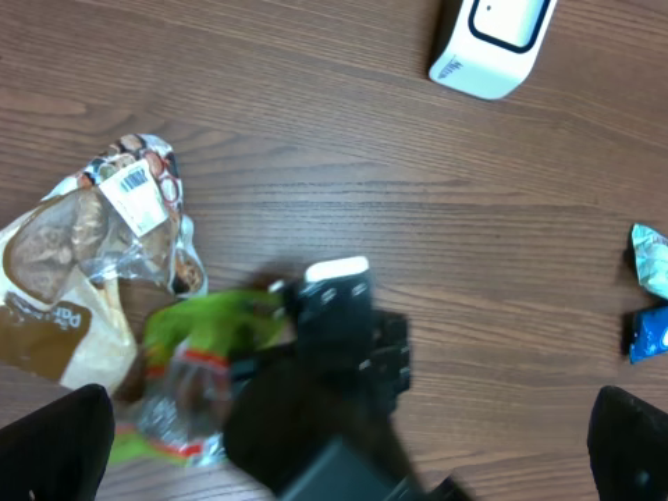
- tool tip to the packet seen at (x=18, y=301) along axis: 20.0 cm.
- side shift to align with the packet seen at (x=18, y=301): Left by 23.2 cm.
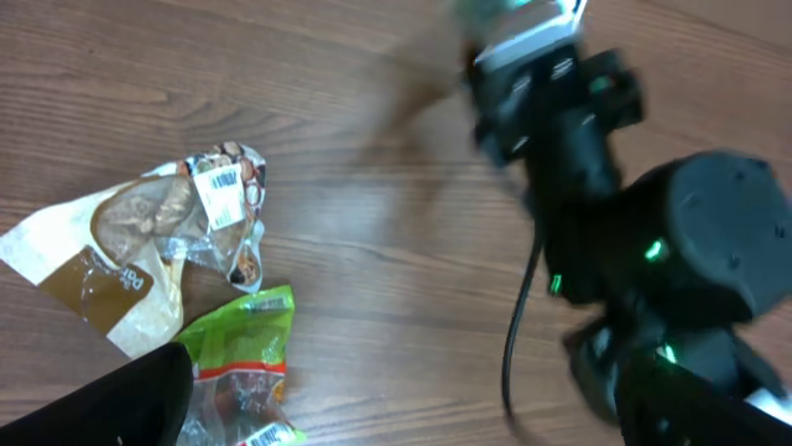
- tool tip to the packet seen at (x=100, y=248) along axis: 22.0 cm.
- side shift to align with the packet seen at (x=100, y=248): Left by 25.0 cm.
